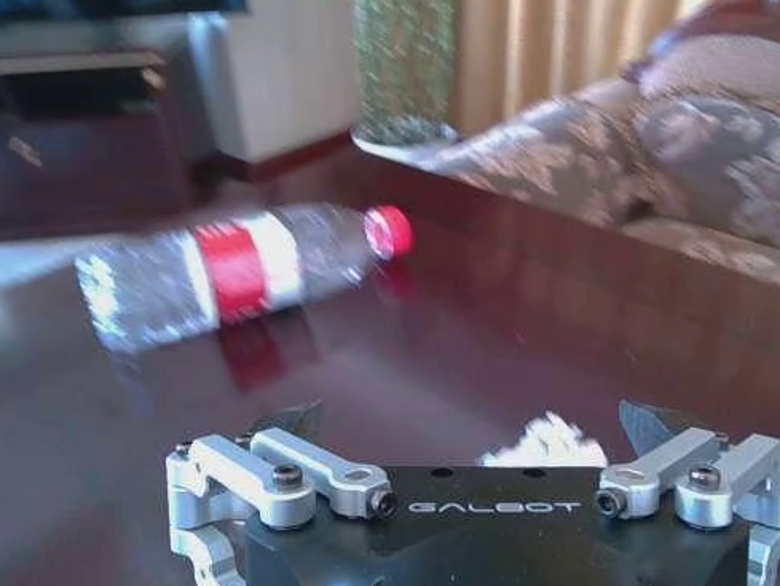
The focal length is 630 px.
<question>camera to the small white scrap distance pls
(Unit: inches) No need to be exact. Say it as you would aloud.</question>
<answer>twelve inches</answer>
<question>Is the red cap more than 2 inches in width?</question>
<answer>no</answer>
